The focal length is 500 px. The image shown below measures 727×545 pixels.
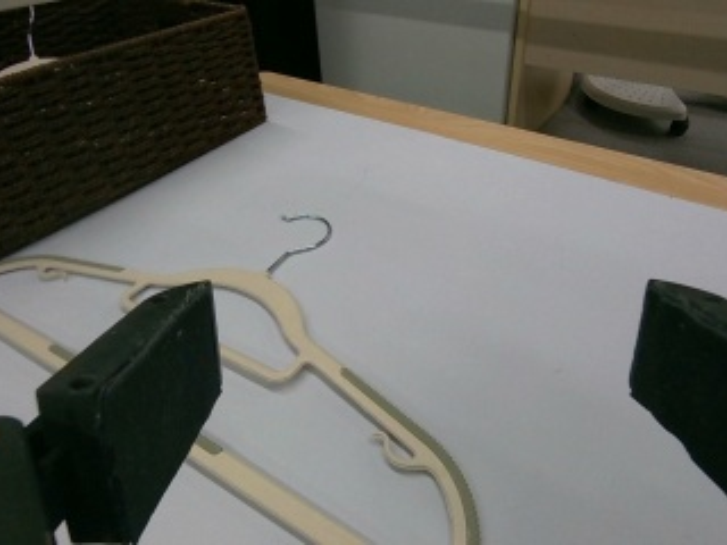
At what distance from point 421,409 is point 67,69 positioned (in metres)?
0.372

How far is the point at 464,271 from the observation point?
1.153 ft

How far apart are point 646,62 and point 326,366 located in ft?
4.430

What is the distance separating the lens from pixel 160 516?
9.33 inches

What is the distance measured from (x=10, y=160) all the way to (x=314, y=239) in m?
0.239

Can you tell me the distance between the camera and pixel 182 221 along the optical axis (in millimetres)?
429

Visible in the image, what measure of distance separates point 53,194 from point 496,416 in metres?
0.389

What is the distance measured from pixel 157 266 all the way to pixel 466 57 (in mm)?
1368

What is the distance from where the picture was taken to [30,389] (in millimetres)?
303

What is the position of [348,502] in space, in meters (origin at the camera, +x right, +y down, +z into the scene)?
(-0.007, 0.109, 0.234)

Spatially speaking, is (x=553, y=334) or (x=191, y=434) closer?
(x=191, y=434)

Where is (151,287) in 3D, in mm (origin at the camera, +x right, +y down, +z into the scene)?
(-155, 11, 366)

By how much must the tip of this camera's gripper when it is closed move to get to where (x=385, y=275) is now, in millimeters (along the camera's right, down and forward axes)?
(3, -4, 242)

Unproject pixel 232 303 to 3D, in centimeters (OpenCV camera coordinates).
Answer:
(-9.0, 2.1, 34.6)

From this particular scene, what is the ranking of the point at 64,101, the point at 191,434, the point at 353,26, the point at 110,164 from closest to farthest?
the point at 191,434
the point at 64,101
the point at 110,164
the point at 353,26

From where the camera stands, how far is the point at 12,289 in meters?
0.377

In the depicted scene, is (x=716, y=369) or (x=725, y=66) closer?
(x=716, y=369)

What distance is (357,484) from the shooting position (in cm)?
24.1

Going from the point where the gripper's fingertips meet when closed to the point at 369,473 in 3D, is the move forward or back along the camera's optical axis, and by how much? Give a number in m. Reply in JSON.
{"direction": "forward", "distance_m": 0.132}

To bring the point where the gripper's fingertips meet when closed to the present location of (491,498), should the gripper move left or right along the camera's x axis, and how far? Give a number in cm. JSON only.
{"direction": "right", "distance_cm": 4.8}

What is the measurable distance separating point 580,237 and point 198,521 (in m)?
0.313

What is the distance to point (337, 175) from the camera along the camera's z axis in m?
0.465

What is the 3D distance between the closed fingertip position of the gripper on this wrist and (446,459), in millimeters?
161

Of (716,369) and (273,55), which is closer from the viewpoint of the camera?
(716,369)

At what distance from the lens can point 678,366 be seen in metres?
0.082

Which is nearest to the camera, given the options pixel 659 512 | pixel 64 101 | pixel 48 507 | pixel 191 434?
pixel 48 507

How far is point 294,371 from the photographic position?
29.3 cm
